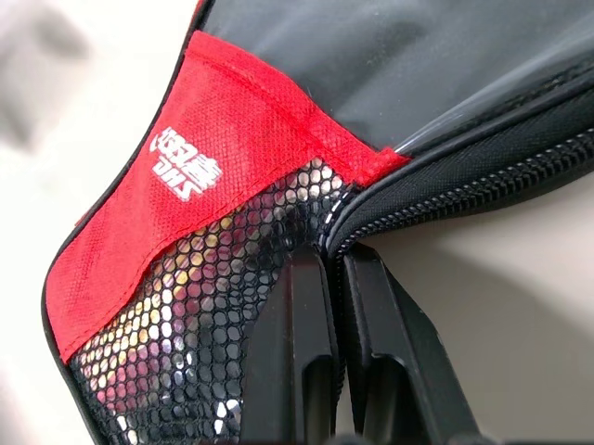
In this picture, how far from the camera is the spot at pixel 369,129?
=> It's about 3.7 in away.
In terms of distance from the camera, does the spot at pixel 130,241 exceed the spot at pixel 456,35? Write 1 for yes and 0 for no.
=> 1
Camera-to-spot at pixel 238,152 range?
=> Close to 4.2 in.
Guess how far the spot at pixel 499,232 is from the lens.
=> That's 3.4 in.
